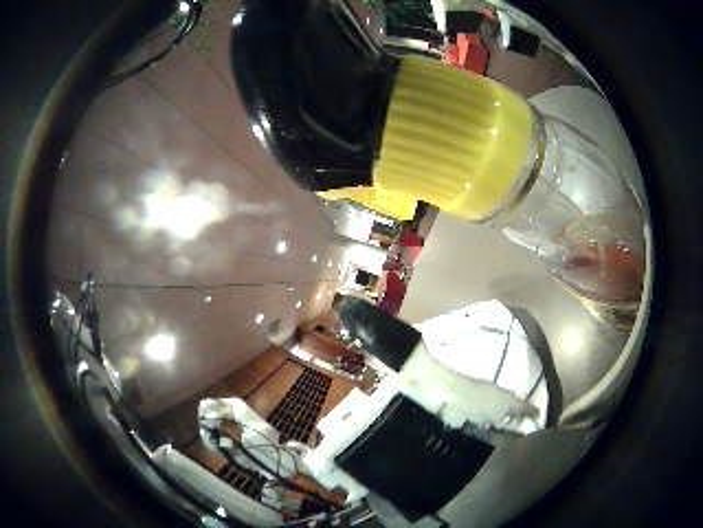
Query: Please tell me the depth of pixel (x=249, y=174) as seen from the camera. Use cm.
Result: That's 212.3 cm.
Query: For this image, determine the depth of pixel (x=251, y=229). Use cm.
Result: 256.2 cm, roughly.
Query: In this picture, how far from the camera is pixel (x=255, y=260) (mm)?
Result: The camera is 2871 mm from pixel (x=255, y=260).
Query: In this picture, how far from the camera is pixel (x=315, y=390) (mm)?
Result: Somewhere near 3317 mm.
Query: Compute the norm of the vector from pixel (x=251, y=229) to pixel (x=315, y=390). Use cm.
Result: Looks like 377.7 cm.
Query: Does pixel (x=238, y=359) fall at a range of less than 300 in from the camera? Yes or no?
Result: yes
